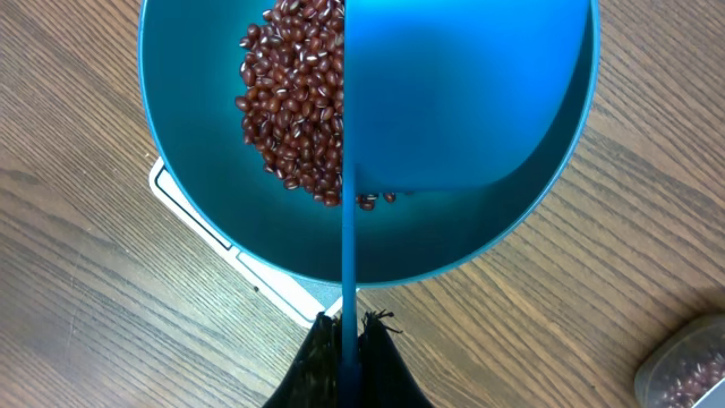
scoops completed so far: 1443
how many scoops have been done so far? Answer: 1443 scoops have been done so far.
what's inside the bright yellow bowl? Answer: the bowl is blue, not yellow, and it has beans in it
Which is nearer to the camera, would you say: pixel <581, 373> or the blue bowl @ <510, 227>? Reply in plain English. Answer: The blue bowl @ <510, 227>, it seems.
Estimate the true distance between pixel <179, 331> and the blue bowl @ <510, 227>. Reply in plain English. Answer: About 25.0cm.
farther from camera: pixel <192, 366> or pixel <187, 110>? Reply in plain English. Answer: Pixel <192, 366> is more distant.
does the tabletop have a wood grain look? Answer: yes, it does
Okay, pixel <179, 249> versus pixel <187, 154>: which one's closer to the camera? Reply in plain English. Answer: Looks like pixel <187, 154>.
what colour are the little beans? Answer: dark reddish brown
